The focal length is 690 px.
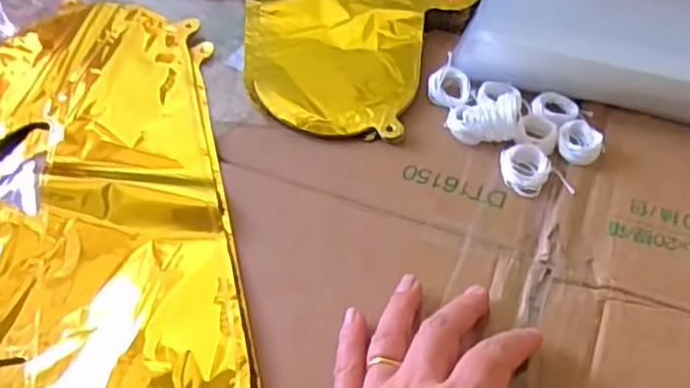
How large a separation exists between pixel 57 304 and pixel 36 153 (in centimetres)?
12.2

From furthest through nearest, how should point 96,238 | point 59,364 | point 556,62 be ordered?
point 556,62 → point 96,238 → point 59,364

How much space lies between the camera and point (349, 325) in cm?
35.7

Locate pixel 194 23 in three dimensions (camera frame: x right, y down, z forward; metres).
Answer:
(-0.115, -0.132, 0.531)

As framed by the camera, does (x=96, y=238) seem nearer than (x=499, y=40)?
Yes

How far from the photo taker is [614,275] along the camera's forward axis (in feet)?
1.231

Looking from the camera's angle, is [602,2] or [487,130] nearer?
[487,130]

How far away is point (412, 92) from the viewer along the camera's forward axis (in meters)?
0.467

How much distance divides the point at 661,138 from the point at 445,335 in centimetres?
21.5

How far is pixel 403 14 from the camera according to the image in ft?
1.665

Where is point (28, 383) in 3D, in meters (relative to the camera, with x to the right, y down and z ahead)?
(-0.159, 0.095, 0.355)

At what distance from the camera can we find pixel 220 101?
47.9cm

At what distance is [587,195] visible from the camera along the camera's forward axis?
41.0 cm

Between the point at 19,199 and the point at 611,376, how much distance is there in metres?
0.354

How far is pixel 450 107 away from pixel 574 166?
0.087 metres

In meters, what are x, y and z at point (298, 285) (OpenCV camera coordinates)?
(-0.026, 0.050, 0.386)

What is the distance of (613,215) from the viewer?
0.400 metres

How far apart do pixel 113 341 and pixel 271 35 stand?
0.837 feet

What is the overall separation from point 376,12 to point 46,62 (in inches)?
9.86

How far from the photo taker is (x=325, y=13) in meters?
0.521

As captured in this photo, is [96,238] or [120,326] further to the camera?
[96,238]

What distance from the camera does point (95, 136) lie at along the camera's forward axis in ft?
1.507

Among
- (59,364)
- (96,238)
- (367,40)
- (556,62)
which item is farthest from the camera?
(367,40)
